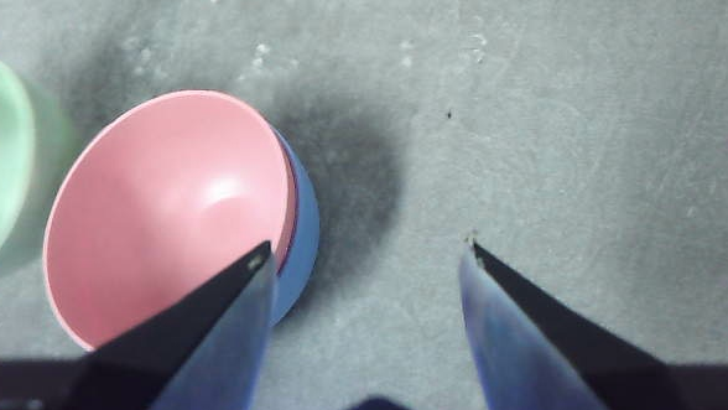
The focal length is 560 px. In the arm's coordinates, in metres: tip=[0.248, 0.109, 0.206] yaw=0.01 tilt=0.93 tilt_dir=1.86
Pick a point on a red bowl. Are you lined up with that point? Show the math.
Red bowl: pixel (169, 205)
Where the gripper would land if lowered vertically: (493, 369)
Gap right in the picture ≈ -0.199 m
Gap up in the picture ≈ 0.104 m
Picture right, in the arm's axes = (cos(yaw), sin(yaw)) = (cos(0.01), sin(0.01)) = (1.000, 0.010)
Picture up, in the arm's axes = (-sin(yaw), cos(yaw)) = (-0.010, 1.000)
Move = gap right · picture right + gap up · picture up = -0.199 · (1.000, 0.010) + 0.104 · (-0.010, 1.000) = (-0.200, 0.102) m
New position = tip + move = (0.248, 0.109) + (-0.200, 0.102) = (0.048, 0.211) m
Length of the move = √((-0.200)² + 0.102²) = 0.225 m
Lined up (within 0.02 m)? 0.225 ≥ 0.02, so no
